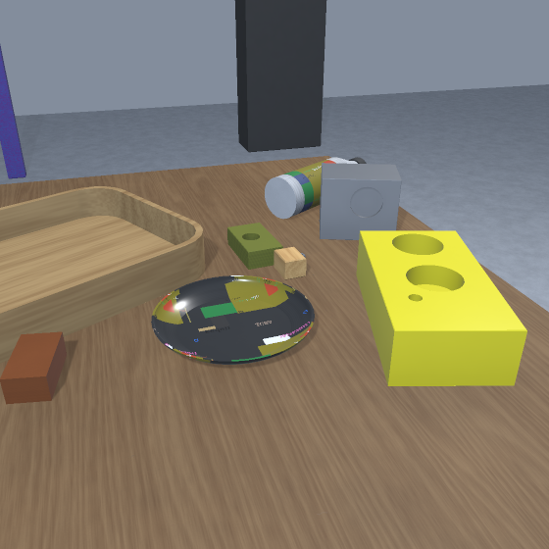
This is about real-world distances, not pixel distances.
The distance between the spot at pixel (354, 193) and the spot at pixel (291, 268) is 4.9 in.
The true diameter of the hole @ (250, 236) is 0.7 in.
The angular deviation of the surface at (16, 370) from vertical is 90 deg.
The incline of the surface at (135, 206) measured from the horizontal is 90 deg.
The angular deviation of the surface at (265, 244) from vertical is 88 deg.
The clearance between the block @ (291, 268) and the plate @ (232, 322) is 1.1 in.
